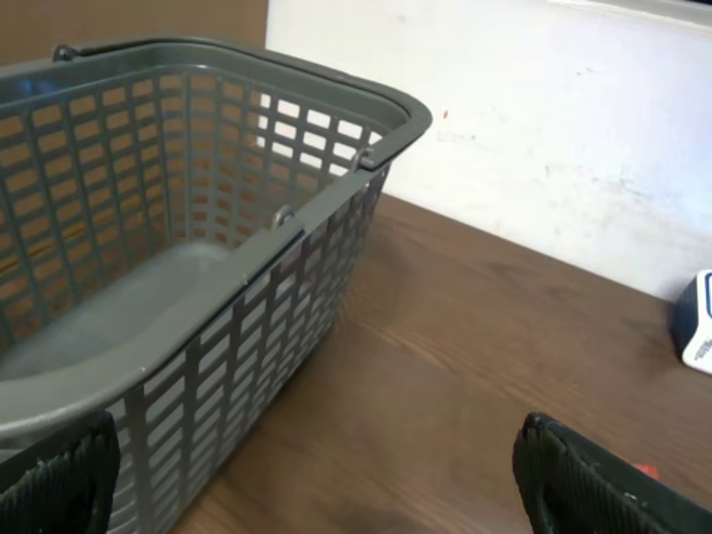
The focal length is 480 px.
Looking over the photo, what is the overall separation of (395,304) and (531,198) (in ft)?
1.03

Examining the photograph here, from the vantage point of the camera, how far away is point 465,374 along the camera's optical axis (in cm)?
56.7

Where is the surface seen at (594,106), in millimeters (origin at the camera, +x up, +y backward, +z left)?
(224, -699, -330)

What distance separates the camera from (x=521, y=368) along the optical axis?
23.39 inches

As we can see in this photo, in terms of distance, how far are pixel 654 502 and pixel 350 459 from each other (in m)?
0.42

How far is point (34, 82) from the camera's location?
35.8 centimetres

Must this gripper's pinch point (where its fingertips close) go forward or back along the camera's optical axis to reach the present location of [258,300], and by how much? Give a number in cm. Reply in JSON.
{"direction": "forward", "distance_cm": 17.0}

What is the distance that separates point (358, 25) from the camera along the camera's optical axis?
773 millimetres

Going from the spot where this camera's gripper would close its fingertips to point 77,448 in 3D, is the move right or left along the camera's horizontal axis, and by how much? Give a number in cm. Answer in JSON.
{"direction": "left", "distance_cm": 3.9}

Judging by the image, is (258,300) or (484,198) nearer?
(258,300)

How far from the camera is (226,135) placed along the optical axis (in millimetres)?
521

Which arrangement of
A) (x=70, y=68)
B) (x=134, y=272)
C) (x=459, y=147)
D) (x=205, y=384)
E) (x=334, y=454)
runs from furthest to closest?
1. (x=459, y=147)
2. (x=134, y=272)
3. (x=334, y=454)
4. (x=70, y=68)
5. (x=205, y=384)

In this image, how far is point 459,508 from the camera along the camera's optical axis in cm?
43.7

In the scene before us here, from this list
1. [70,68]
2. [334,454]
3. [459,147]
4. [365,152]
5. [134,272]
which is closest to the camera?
[365,152]

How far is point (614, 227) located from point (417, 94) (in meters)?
0.37

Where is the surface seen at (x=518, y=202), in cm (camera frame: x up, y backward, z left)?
(10.4, -80.5, -26.0)

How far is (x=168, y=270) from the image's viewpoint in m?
0.56

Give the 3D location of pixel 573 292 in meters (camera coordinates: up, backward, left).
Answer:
(-0.039, -0.743, -0.320)

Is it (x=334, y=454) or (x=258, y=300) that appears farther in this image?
(x=334, y=454)

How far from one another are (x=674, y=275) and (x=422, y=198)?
0.40 m

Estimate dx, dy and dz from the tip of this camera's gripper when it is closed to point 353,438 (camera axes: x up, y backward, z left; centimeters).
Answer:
(-13.3, -37.6, -0.6)

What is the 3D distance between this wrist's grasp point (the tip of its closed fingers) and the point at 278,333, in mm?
252

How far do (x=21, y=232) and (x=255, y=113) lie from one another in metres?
0.26

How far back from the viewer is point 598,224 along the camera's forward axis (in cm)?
76.9

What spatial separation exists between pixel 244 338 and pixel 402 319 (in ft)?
1.21

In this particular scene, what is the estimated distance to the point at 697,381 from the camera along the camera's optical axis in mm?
633

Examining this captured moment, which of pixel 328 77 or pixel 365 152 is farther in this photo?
pixel 328 77
